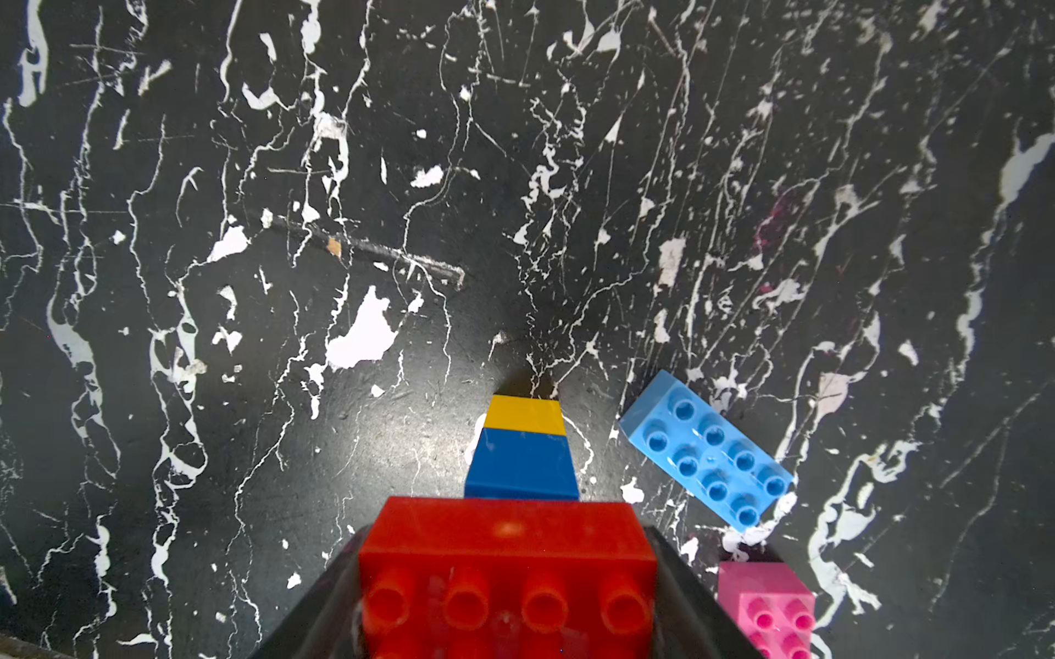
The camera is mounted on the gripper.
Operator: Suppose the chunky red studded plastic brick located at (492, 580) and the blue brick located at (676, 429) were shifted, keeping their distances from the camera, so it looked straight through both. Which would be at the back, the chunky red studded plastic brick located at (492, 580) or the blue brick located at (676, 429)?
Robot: the blue brick
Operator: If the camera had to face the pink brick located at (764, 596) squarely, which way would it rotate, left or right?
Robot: right
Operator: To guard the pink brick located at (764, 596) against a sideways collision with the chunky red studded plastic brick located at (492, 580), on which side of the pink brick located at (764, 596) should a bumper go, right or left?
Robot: left
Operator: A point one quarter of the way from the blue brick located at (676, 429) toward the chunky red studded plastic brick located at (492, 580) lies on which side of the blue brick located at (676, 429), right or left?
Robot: left
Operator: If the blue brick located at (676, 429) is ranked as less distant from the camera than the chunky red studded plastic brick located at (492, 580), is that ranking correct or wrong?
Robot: wrong
